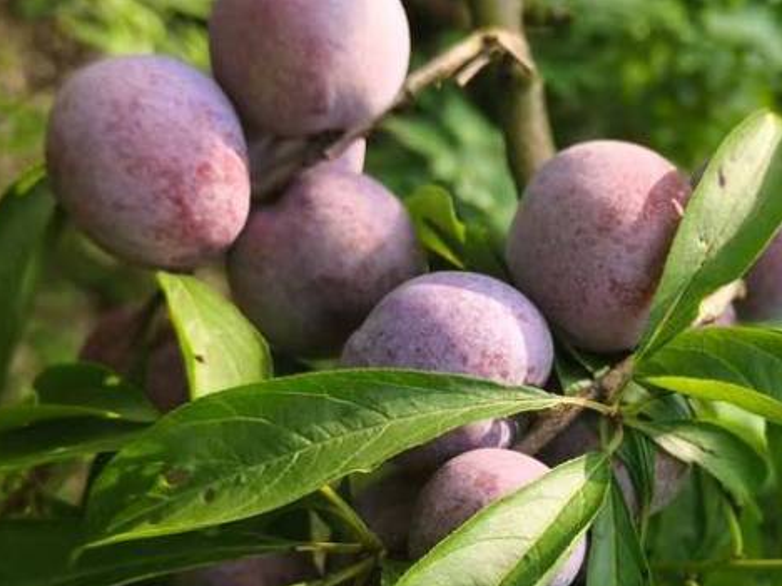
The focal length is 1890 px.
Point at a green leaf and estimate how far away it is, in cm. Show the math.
Position in the image: (281, 443)
Endpoints: (89, 500), (545, 393)
Apparent size = sqrt((545 - 89)^2 + (500 - 393)^2) = 468 px
True size: about 7.3 cm
Distance = focal length * true size / apparent size = 1890 * 7.3 / 468 = 29.5 cm
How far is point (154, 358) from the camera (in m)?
0.388
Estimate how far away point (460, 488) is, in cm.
30.7
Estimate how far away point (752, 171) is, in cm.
33.2
